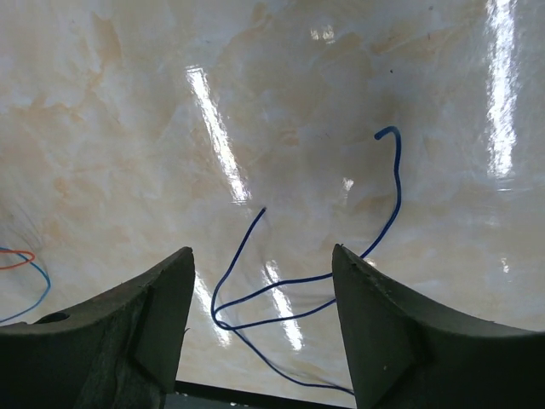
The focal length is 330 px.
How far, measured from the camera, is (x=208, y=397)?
1.026ft

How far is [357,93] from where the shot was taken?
135mm

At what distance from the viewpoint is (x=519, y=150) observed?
0.127 m

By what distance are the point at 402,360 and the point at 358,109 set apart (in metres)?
0.098

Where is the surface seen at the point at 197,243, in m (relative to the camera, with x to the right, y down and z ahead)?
(-0.047, 0.022, 0.209)

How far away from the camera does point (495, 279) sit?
0.518ft

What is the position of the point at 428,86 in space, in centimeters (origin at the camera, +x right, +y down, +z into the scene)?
(5.9, -4.6, 12.5)

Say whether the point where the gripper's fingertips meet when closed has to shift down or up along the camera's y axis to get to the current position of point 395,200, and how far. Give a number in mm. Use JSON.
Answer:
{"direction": "up", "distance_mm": 23}

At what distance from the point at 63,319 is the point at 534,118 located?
159mm

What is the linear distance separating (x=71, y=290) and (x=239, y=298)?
169 mm

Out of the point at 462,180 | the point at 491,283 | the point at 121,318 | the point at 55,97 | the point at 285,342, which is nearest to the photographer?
the point at 121,318

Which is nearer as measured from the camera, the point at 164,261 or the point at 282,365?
the point at 164,261

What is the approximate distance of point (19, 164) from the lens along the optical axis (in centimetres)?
22.5

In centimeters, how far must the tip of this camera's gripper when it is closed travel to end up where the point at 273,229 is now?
3.6

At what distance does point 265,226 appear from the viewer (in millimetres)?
185

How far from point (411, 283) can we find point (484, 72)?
0.104 meters

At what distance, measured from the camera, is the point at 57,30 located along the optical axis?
0.162 m

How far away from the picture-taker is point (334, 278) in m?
0.147

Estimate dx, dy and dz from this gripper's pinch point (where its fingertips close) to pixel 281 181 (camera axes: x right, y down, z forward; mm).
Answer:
(8, -33, 18)

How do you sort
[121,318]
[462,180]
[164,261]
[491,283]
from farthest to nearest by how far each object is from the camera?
1. [491,283]
2. [462,180]
3. [164,261]
4. [121,318]

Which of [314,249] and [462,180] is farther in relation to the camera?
[314,249]

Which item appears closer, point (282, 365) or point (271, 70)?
point (271, 70)

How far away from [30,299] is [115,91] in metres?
0.270

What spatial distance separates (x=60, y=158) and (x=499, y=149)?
9.32 inches

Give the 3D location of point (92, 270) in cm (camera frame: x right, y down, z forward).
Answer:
(-14.4, 5.0, 26.4)

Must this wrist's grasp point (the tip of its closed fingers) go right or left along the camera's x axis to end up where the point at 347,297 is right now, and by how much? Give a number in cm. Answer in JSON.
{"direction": "right", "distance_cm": 3.1}

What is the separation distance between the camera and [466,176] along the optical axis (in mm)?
138
